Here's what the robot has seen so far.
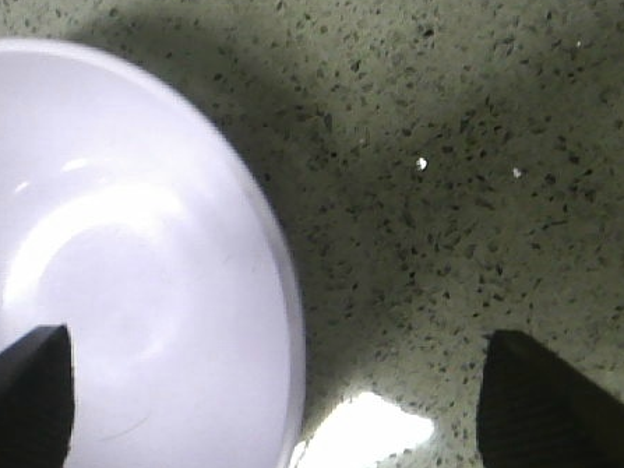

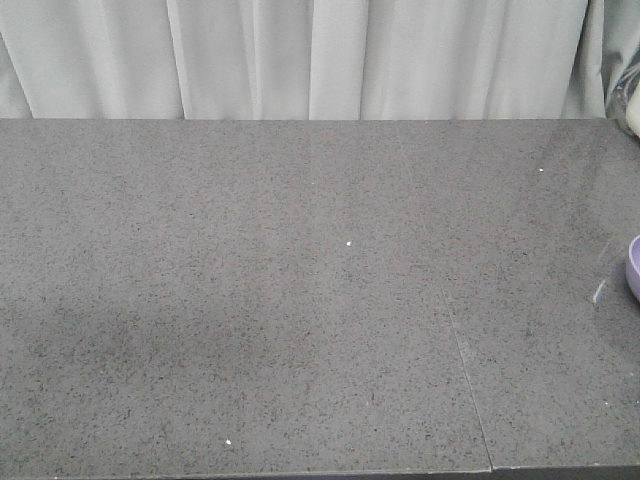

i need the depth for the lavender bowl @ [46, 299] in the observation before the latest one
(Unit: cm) 19.9
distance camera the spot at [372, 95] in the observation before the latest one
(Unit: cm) 18.6
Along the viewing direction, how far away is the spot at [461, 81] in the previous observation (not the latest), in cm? 18.2
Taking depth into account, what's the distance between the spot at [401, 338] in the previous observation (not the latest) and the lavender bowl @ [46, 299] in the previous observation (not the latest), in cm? 10.2
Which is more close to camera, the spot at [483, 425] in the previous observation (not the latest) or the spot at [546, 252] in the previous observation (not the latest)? spot at [483, 425] in the previous observation (not the latest)
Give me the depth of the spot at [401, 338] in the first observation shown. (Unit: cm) 18.7
